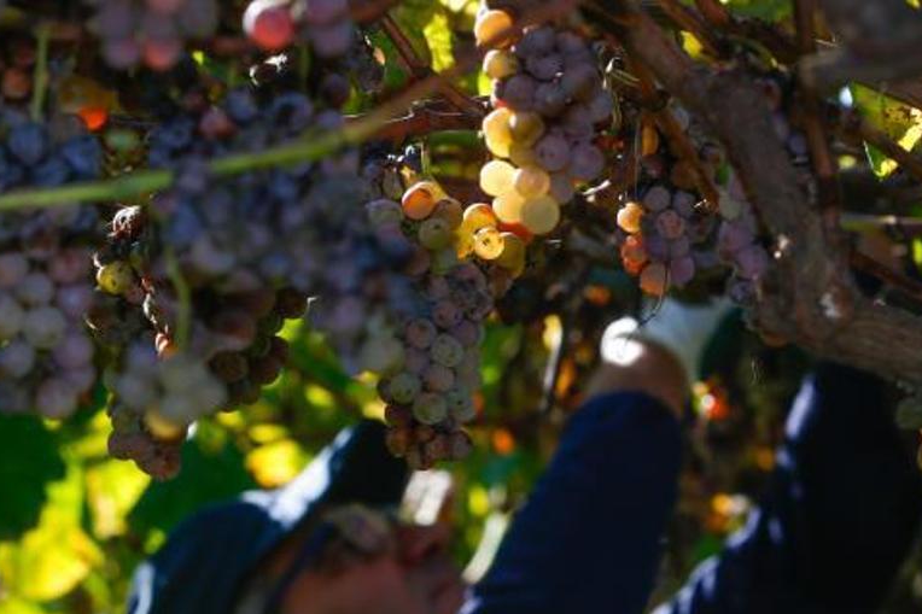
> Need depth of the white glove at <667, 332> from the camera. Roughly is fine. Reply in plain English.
8 ft, roughly.
